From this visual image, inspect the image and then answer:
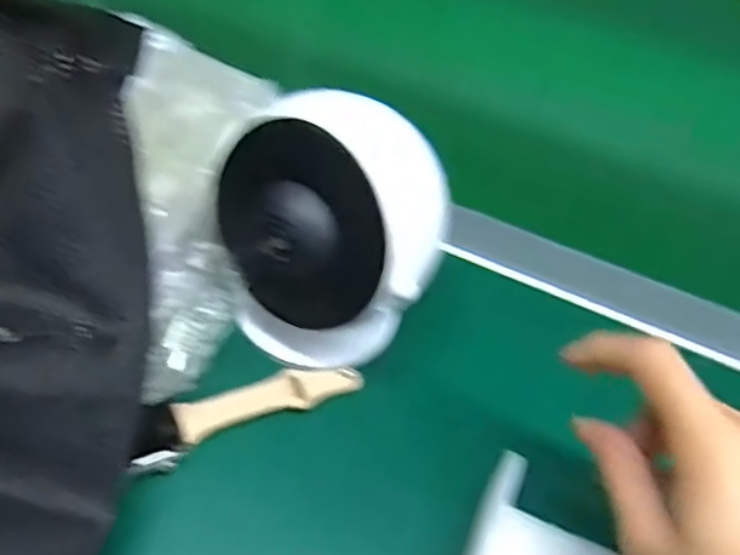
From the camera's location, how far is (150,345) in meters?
0.300

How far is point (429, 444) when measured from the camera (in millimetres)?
322

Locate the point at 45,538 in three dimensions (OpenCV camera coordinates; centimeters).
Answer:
(-11.2, 9.0, 23.1)

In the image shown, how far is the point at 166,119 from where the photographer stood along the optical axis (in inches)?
15.04

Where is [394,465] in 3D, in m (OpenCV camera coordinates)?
(0.010, 0.086, 0.319)

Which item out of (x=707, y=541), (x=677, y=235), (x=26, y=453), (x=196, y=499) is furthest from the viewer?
(x=677, y=235)

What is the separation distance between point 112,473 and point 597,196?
43.6cm

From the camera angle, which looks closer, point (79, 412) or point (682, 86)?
point (79, 412)

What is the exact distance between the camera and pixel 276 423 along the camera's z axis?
0.325 metres

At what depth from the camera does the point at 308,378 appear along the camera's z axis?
1.130ft

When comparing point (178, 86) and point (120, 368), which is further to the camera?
point (178, 86)

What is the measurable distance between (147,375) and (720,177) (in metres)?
0.424

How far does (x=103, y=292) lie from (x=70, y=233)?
2.8 centimetres

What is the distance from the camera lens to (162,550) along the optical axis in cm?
28.9

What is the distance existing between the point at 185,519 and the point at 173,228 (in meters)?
0.136

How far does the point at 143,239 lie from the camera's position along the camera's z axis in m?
0.321

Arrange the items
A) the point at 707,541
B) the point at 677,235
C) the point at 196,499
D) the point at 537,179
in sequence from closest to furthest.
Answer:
1. the point at 707,541
2. the point at 196,499
3. the point at 677,235
4. the point at 537,179

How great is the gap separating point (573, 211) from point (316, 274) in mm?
335

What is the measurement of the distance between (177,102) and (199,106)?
15mm

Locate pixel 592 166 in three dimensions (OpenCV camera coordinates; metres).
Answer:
(0.174, -0.087, 0.574)

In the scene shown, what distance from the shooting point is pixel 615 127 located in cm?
57.2

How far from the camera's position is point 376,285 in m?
0.295

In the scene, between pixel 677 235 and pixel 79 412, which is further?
pixel 677 235
